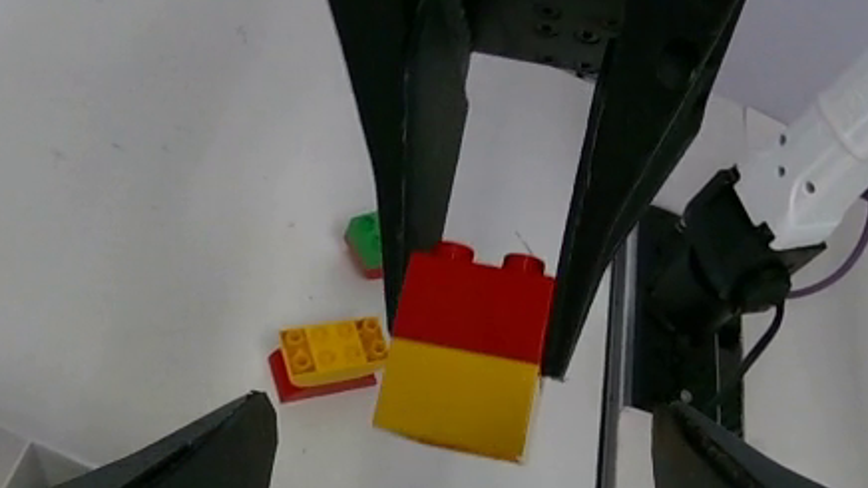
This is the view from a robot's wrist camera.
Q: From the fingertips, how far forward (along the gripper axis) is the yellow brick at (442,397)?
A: ~8 mm
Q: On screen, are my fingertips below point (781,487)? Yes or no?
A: no
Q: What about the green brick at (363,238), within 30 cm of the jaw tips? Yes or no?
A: no
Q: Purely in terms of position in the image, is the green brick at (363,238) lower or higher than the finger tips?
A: higher
